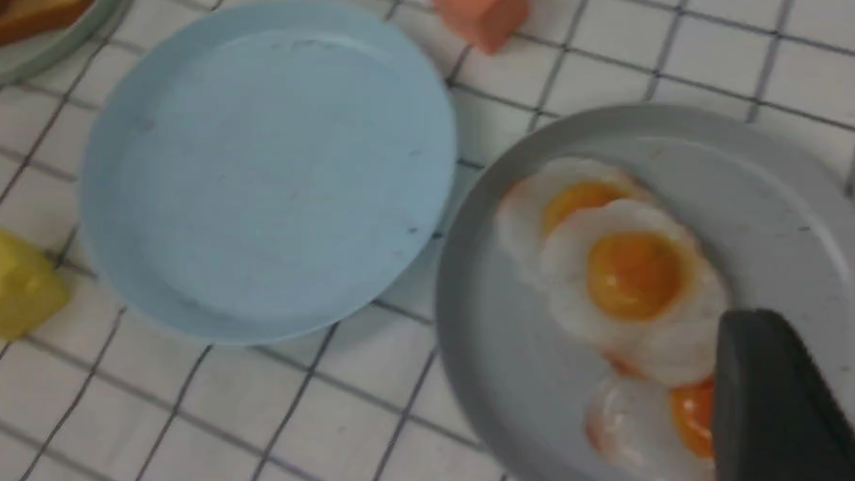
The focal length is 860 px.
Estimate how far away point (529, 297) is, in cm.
38.3
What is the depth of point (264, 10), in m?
0.460
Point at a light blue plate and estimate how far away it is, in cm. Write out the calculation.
Location: (270, 160)
Endpoints: (131, 306), (403, 34)
Span in the image = √((403 − 131)² + (306 − 34)²) = 385 px
True span ≈ 18.2 cm
Distance from the camera = focal length × true span ÷ span in the image = 860 × 18.2 ÷ 385 = 40.7 cm
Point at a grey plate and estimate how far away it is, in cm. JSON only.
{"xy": [745, 189], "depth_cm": 39.0}
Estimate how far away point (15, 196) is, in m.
0.451
